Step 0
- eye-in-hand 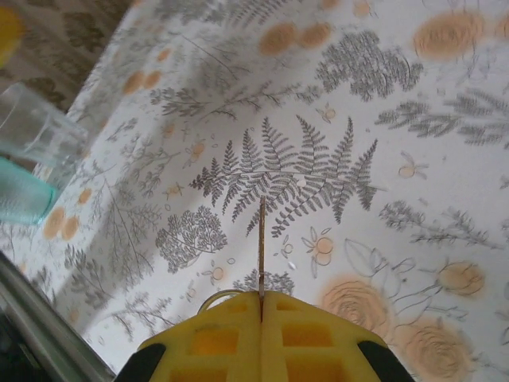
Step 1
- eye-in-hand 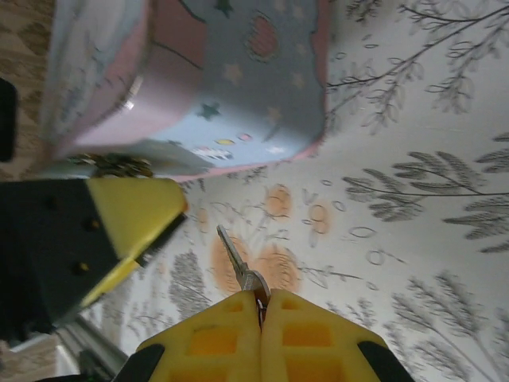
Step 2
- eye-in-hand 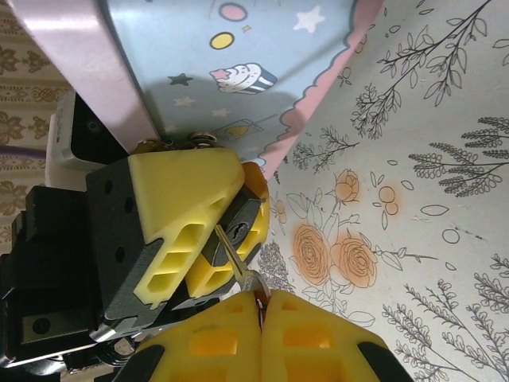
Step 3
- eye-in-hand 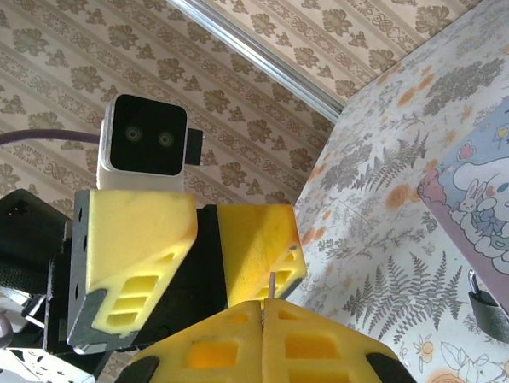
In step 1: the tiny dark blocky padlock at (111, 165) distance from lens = 13.0 cm
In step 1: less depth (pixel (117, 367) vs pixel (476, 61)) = pixel (476, 61)
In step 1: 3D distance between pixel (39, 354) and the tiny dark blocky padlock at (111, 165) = 66.6 cm
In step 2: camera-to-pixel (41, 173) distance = 63.3 cm
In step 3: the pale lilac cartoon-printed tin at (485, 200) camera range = 21.7 cm
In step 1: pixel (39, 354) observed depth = 58.9 cm
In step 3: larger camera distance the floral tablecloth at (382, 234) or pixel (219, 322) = the floral tablecloth at (382, 234)
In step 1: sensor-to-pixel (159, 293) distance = 26.6 cm
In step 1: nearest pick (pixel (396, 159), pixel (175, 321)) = pixel (396, 159)
